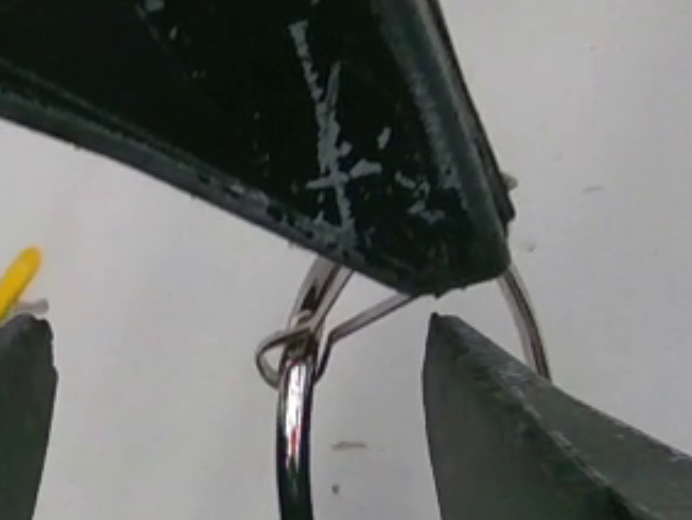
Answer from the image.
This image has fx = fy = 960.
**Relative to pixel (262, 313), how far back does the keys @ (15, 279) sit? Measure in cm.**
Around 10.9 centimeters.

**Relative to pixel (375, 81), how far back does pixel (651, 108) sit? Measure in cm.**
Around 25.2 centimeters.

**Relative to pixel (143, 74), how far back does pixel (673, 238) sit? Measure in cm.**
Around 22.7 centimeters.

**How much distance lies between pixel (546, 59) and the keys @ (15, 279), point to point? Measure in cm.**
Around 31.0 centimeters.

